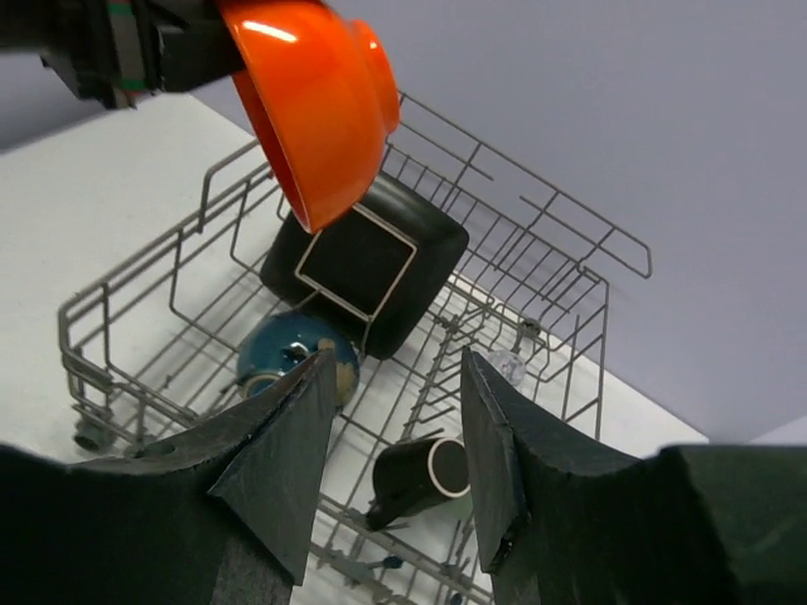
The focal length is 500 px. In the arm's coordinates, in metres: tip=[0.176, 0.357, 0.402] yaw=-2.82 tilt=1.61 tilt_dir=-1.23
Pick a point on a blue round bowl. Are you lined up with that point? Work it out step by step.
Blue round bowl: pixel (284, 356)
Spot straight below the gripper: (225, 601)
Error right in the picture ≈ -0.008 m, after correcting for the viewing angle (in raw pixels, the point is right of the landing spot)
Error up in the picture ≈ 0.172 m
Picture right, in the arm's axes = (cos(yaw), sin(yaw)) = (cos(-2.82), sin(-2.82)) = (-0.949, -0.316)
Picture up, in the arm's axes = (-sin(yaw), cos(yaw)) = (0.316, -0.949)
Move = error right × picture right + error up × picture up = -0.008 × (-0.949, -0.316) + 0.172 × (0.316, -0.949) = (0.062, -0.161) m
Goal = tip + move = (0.176, 0.357) + (0.062, -0.161) = (0.238, 0.196) m
Distance to move = √(0.062² + (-0.161)²) = 0.173 m
Lined up (within 0.02 m)? 0.173 ≥ 0.02, so no
